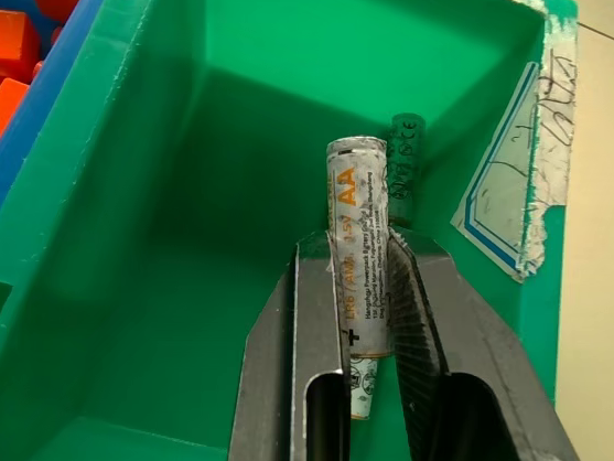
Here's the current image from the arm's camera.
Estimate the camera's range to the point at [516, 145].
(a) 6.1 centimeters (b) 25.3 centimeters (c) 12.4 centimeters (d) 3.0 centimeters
(c)
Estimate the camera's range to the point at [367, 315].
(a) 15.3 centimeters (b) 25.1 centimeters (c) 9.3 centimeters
(c)
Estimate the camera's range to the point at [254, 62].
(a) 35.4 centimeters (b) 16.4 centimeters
(b)
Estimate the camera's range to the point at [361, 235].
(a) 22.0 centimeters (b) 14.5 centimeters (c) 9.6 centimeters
(c)
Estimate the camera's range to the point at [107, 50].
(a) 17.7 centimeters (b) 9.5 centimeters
(b)
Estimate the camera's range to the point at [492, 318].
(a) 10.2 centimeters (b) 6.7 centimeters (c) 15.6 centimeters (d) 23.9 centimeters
(b)
